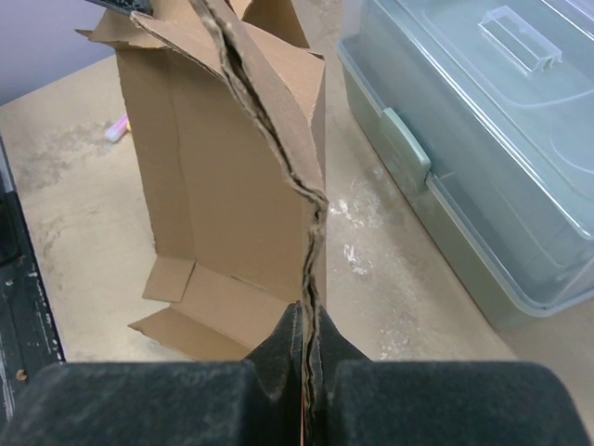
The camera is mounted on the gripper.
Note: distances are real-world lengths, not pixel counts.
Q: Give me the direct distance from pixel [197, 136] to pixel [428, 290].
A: About 30.7 centimeters.
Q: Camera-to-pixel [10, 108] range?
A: Approximately 74.4 centimeters.
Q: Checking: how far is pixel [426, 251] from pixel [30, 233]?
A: That's roughly 55.3 centimeters.
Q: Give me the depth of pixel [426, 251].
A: Looks like 49.3 centimeters.
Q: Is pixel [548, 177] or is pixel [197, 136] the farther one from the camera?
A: I think pixel [197, 136].
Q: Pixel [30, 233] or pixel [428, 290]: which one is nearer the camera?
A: It's pixel [428, 290].
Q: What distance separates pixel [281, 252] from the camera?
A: Around 41.7 centimeters.
